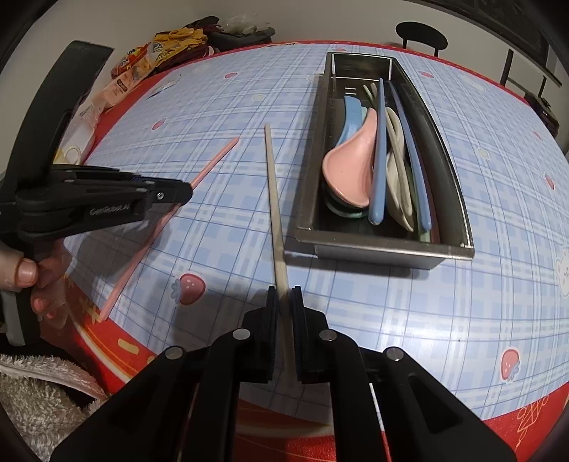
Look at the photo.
1. Estimate the true distance between the beige chopstick seen at (274,185) and the tray seen at (384,248). Tell me briefly.
Best guess: 4.1 inches.
2. Estimate the true distance between the spot at (421,204) and the spot at (178,106). Tell me briefly.
Best guess: 15.0 inches.
3. Estimate the true distance between the spot at (184,198) and the spot at (297,55). Tell me briefly.
Best guess: 14.2 inches.
4. Estimate the true distance between the spot at (315,293) and the spot at (125,292). Tell me briefly.
Best guess: 6.5 inches.
5. Does the beige chopstick seen at (274,185) fall at a range of less than 9 inches from the camera? Reply YES or NO.
YES.
6. Let me know the depth of the tray seen at (384,248). Tell me briefly.
Maybe 3.7 inches.
7. Need depth of the spot at (421,204) from the camera. Tell me briefly.
Estimated at 4.5 inches.
8. I'd like the distance from the camera to the spot at (315,293). Tell me briefly.
5.1 inches, roughly.
